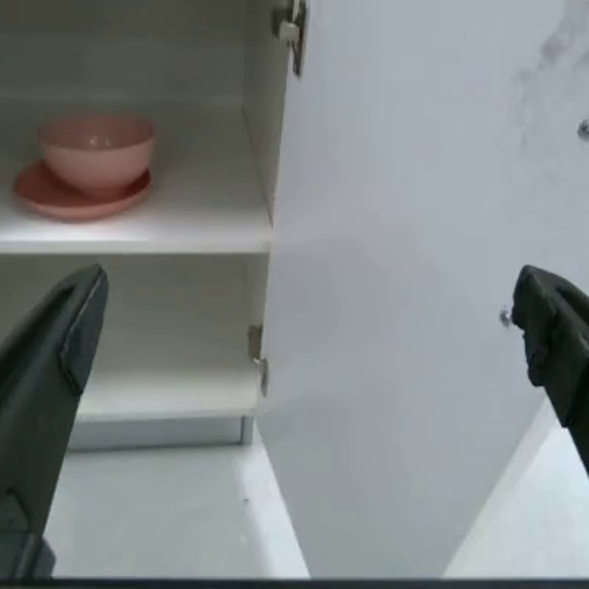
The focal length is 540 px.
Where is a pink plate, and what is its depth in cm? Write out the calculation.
Position in the image: (80, 195)
Opposite edges: (13, 186), (140, 201)
Span in pixels = √((140 − 13)² + (201 − 186)²) = 128 px
True span ≈ 14.9 cm
Depth = focal length × true span / span in pixels = 540 × 14.9 / 128 = 62.9 cm
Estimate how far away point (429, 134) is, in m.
0.31
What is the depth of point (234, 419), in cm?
81.9
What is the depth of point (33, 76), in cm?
88.5
